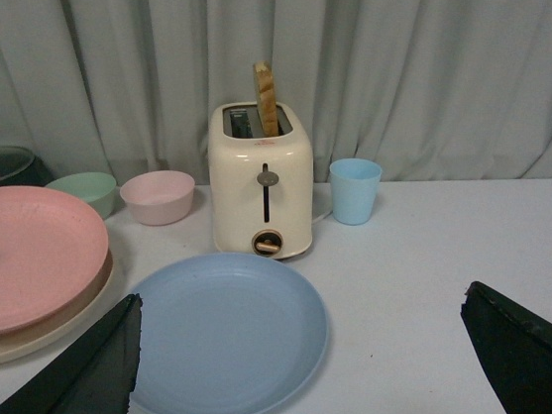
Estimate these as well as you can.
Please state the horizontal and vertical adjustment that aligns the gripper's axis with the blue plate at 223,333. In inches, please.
left by 1.6 in and down by 10.2 in
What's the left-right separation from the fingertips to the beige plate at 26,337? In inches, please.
left by 9.6 in
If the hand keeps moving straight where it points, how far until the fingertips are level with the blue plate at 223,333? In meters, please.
roughly 0.222 m
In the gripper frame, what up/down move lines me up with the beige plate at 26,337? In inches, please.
down by 9.7 in
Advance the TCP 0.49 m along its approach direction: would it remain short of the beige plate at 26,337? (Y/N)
N
